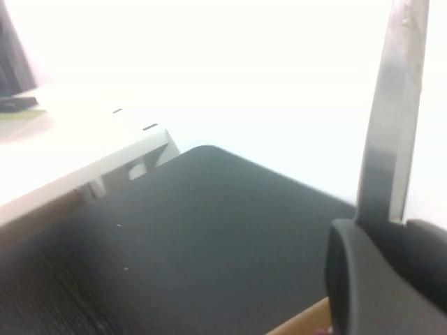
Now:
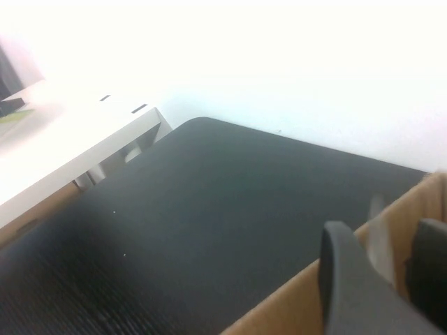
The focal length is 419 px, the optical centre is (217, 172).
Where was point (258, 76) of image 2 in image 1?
[271, 119]
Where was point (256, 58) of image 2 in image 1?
[272, 103]
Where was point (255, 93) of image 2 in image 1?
[266, 133]
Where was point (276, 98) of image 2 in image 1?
[285, 141]
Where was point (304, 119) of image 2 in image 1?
[308, 165]
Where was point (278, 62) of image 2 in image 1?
[291, 110]
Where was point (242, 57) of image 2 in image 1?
[258, 99]
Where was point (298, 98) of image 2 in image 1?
[306, 144]
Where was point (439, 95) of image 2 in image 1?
out of view
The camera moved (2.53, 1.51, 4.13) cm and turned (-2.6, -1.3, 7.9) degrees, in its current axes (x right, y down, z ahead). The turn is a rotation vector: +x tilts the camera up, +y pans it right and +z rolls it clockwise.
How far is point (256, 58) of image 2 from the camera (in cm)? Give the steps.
Same point in image 1: (272, 103)
Lens distortion: small
Corrected for the turn = (272, 103) rotated by (2.6, 1.3, -7.9) degrees = (271, 75)
Shift in y = 75 - 58 = 17 px
Pixels from centre = 75 - 172 = -97 px
Depth = (focal length · move down - pixels from centre · move ahead) / shift = (419 · 1.51 - (-97) · 4.13) / 17 = (632.69 - (-400.61)) / 17 = 1033.3 / 17 = 60.8 cm
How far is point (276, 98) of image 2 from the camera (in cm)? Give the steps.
Same point in image 1: (285, 141)
Lens distortion: small
Corrected for the turn = (285, 141) rotated by (2.6, 1.3, -7.9) degrees = (289, 112)
Shift in y = 112 - 98 = 14 px
Pixels from centre = 112 - 172 = -60 px
Depth = (focal length · move down - pixels from centre · move ahead) / shift = (419 · 1.51 - (-60) · 4.13) / 14 = (632.69 - (-247.8)) / 14 = 880.49 / 14 = 62.9 cm
